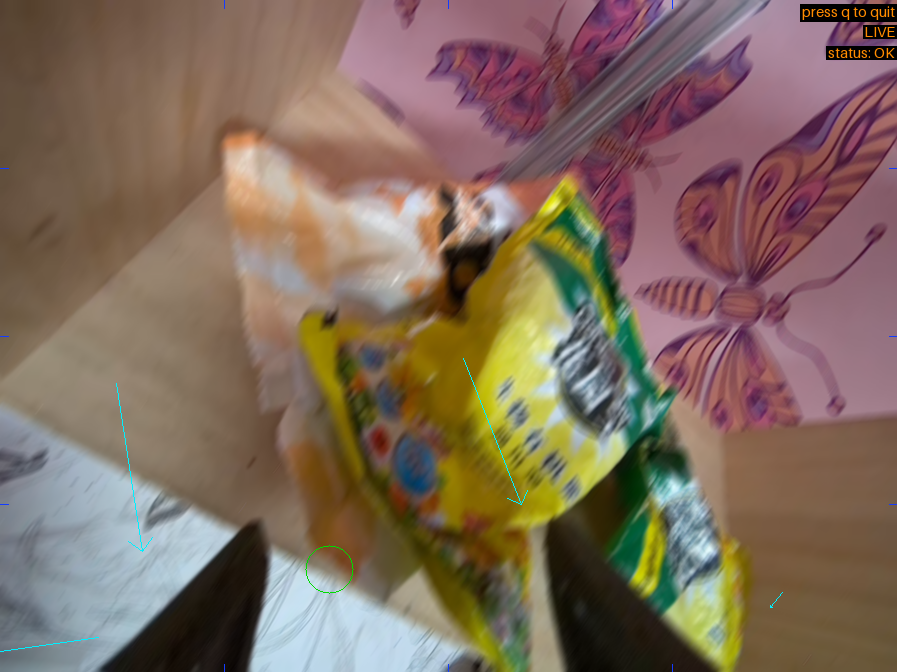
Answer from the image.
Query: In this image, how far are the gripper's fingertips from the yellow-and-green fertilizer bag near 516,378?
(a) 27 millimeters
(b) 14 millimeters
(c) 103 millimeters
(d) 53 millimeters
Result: d
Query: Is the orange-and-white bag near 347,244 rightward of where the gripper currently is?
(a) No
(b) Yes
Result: a
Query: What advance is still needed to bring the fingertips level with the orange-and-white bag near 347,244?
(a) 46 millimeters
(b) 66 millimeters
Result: b
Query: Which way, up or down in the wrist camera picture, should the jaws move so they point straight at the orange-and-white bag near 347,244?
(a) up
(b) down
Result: a
